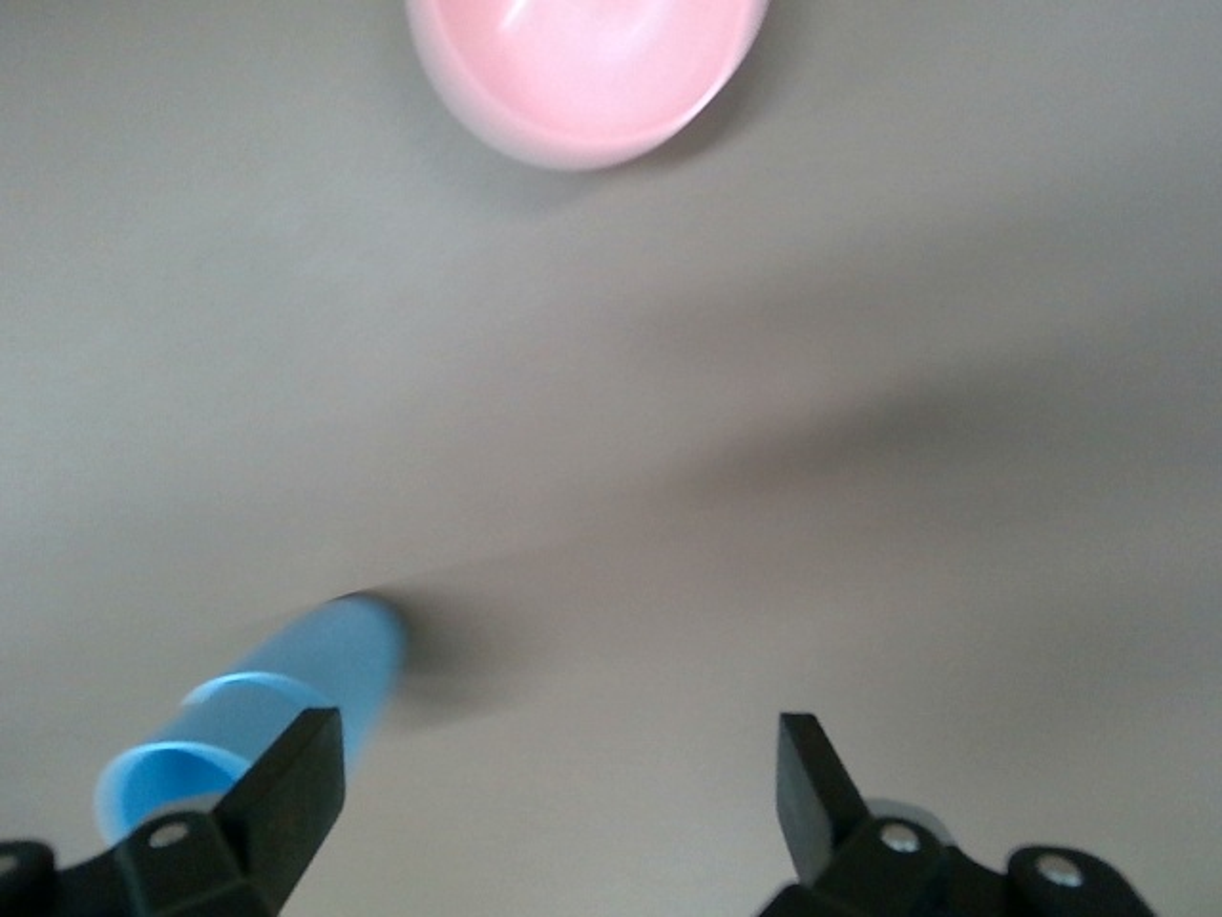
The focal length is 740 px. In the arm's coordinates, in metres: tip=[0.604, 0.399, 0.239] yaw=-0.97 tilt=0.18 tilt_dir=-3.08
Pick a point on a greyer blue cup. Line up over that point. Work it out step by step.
Greyer blue cup: at (337, 658)
Going straight down, the gripper lands at: (632, 453)
Gap right in the image ≈ -0.142 m
Gap up in the image ≈ -0.088 m
Image right, in the arm's axes = (cos(yaw), sin(yaw)) = (cos(-0.97), sin(-0.97)) = (0.565, -0.825)
Image up, in the arm's axes = (-sin(yaw), cos(yaw)) = (0.825, 0.565)
Move = gap right × image right + gap up × image up = -0.142 × (0.565, -0.825) + (-0.088) × (0.825, 0.565) = (-0.153, 0.067) m
Goal = tip + move = (0.604, 0.399) + (-0.153, 0.067) = (0.451, 0.466) m
Distance to move = √((-0.153)² + 0.067²) = 0.167 m
Lined up already (within 0.02 m)? 0.167 ≥ 0.02, so no
